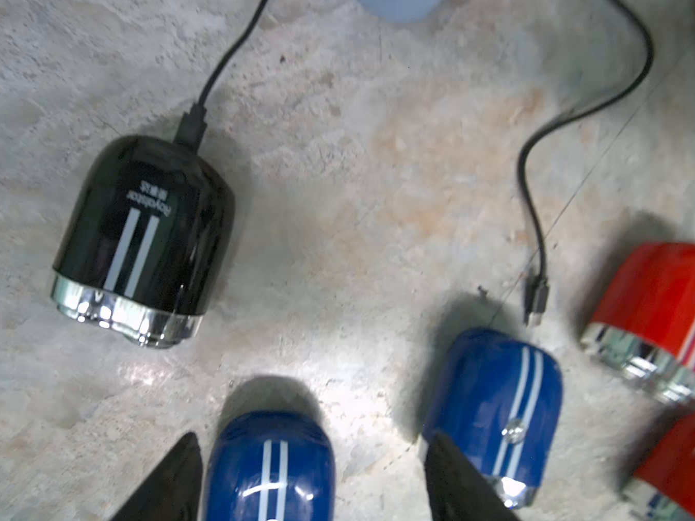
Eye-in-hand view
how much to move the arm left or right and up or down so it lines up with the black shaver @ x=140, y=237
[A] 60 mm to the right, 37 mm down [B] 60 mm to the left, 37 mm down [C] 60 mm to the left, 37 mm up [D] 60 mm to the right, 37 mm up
C

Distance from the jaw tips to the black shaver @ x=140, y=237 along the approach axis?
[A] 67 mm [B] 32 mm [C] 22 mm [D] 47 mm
D

